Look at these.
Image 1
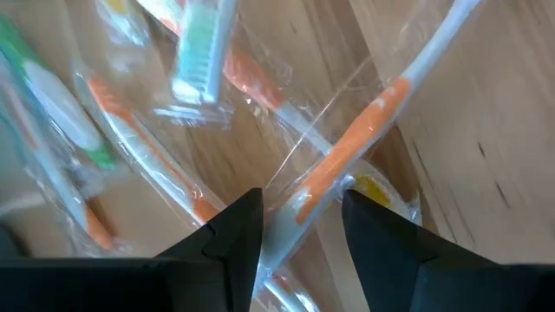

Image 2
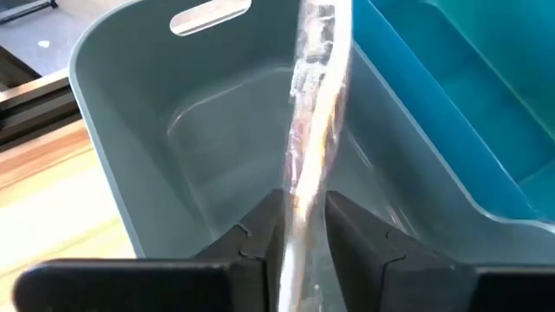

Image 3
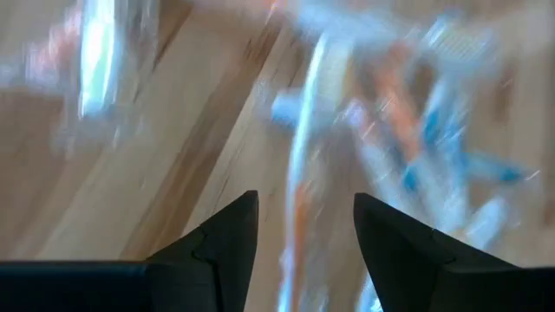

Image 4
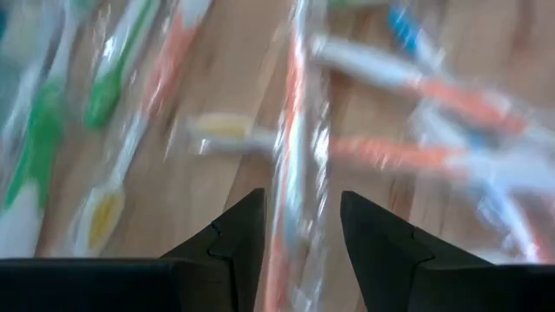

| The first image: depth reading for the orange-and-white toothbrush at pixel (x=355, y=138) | 104 mm |
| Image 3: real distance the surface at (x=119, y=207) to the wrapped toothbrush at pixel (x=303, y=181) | 84 mm |
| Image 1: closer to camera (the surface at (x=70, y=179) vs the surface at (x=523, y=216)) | the surface at (x=523, y=216) |
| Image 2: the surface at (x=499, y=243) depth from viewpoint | 132 mm |
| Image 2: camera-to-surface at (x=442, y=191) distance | 153 mm |
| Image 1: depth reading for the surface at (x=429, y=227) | 107 mm |
